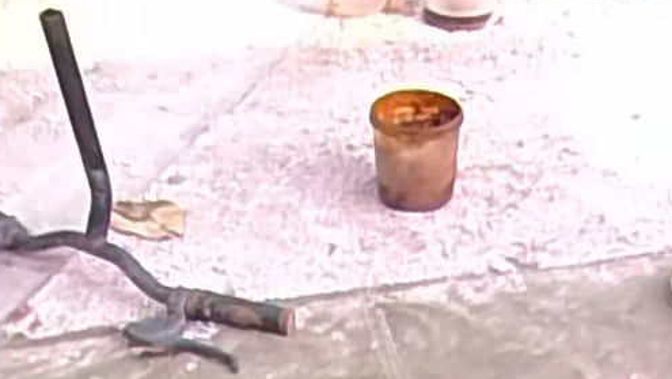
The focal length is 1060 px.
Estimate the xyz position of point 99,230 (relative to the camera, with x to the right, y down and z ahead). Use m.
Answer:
(-0.265, 0.046, 1.227)

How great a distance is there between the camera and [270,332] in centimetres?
117.1

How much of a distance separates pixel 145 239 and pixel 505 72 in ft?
2.246

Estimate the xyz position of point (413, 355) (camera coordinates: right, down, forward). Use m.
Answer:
(0.082, 0.176, 1.126)

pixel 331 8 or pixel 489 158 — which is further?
pixel 331 8

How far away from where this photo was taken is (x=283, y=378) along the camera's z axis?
111.9 cm

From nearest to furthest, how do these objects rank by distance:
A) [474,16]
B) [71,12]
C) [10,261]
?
[10,261]
[474,16]
[71,12]

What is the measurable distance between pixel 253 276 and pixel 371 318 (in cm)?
16.3

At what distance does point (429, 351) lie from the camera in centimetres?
112.1

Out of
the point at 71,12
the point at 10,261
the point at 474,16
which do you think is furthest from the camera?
the point at 71,12

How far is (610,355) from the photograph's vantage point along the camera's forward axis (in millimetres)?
1090

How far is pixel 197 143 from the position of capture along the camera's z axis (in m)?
1.532

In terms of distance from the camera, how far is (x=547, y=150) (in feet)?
4.885

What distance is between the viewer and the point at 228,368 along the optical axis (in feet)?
3.694

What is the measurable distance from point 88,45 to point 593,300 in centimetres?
124.2

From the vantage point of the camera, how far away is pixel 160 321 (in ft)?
3.902

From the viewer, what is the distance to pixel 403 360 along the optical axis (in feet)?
3.665

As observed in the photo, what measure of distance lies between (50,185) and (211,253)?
28.0 cm

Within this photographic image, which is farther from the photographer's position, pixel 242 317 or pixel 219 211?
pixel 219 211

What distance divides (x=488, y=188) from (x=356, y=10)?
0.721 metres

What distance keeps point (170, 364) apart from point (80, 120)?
0.908 feet

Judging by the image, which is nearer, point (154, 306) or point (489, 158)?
point (154, 306)

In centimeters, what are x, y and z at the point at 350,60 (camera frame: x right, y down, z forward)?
(2.6, -21.9, 180.3)
